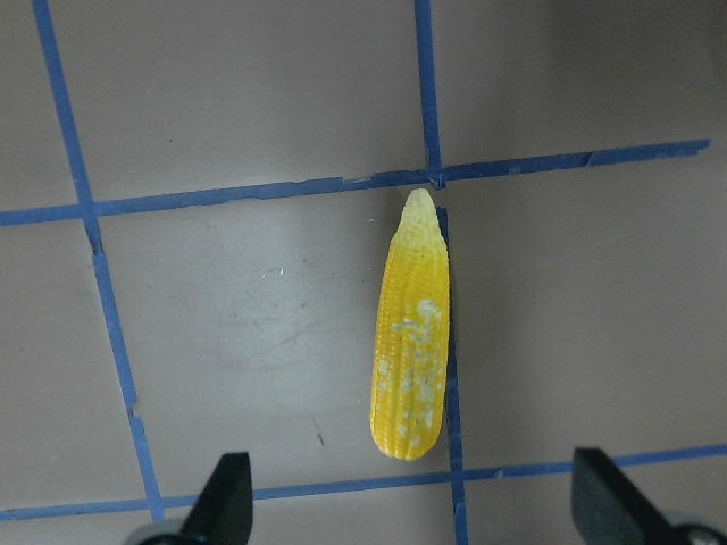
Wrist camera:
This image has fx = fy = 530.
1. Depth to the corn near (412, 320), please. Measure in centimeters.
Approximately 33.5 cm.
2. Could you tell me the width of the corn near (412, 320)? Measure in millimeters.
Approximately 46 mm.
